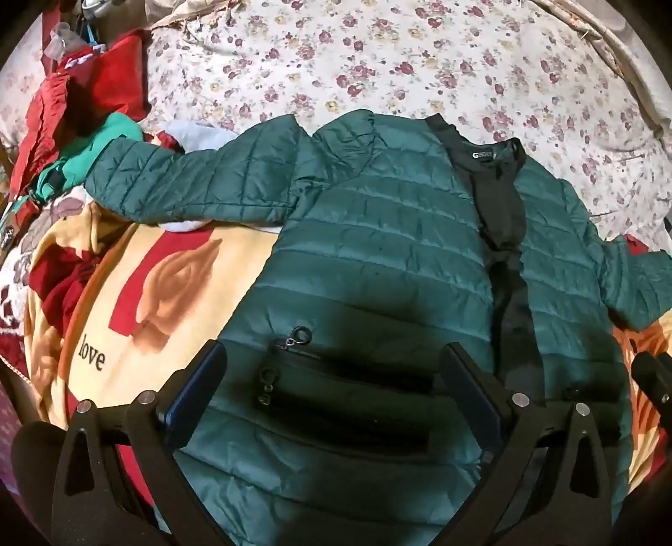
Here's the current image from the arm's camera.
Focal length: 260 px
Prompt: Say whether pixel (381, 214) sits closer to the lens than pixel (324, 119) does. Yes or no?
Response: Yes.

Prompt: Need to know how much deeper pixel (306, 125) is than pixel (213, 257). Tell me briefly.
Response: Relative to pixel (213, 257), pixel (306, 125) is further back by 14.1 cm.

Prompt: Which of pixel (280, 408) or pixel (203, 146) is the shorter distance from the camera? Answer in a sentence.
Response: Measured from the camera, the closer of pixel (280, 408) and pixel (203, 146) is pixel (280, 408).

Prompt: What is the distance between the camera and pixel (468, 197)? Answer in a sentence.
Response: The distance between the camera and pixel (468, 197) comes out to 28.9 cm.

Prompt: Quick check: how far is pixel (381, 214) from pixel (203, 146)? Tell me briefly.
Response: The distance from pixel (381, 214) to pixel (203, 146) is 32.4 cm.

